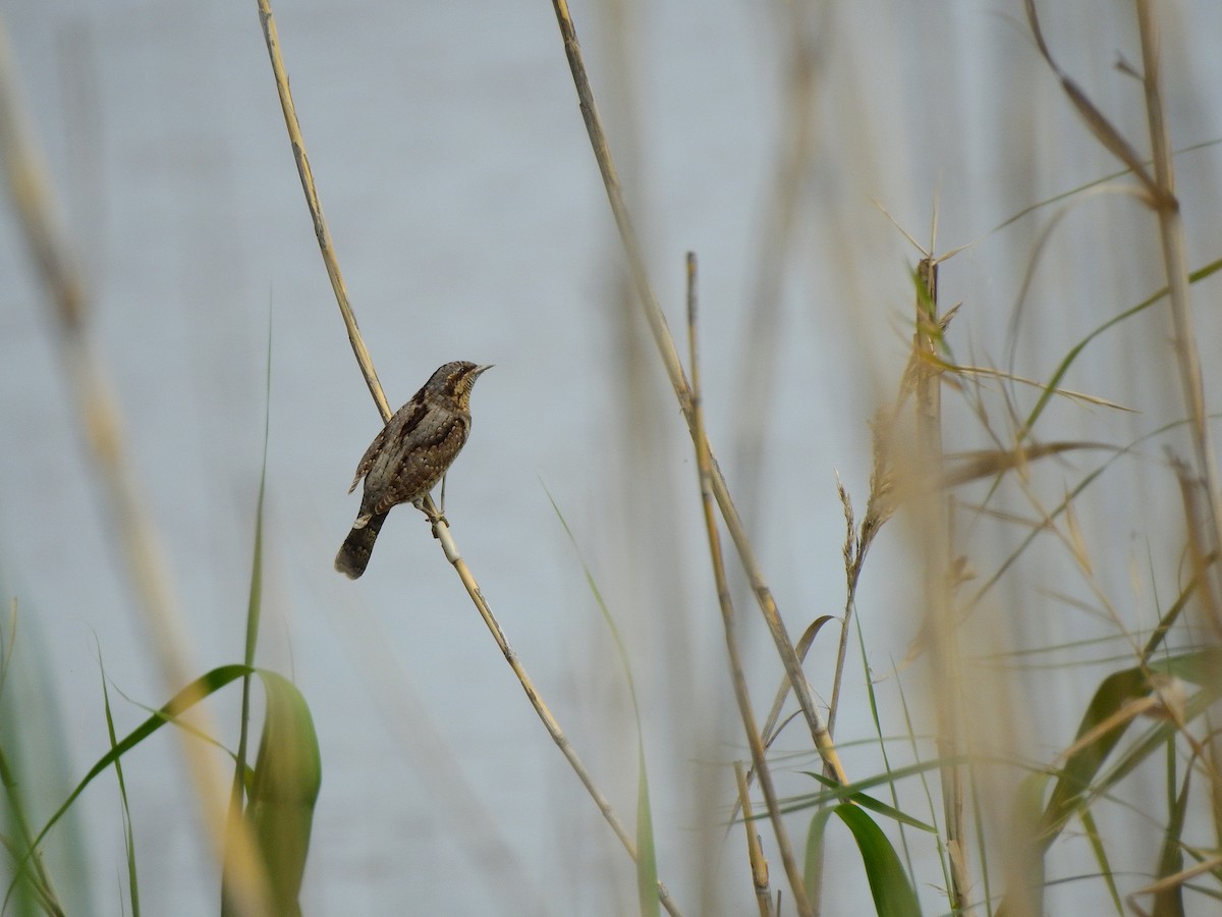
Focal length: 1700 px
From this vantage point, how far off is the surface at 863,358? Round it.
109 centimeters
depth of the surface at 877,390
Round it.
109 centimeters
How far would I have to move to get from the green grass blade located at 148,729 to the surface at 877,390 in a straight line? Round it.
54 centimeters
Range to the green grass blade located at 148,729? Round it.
116 centimeters
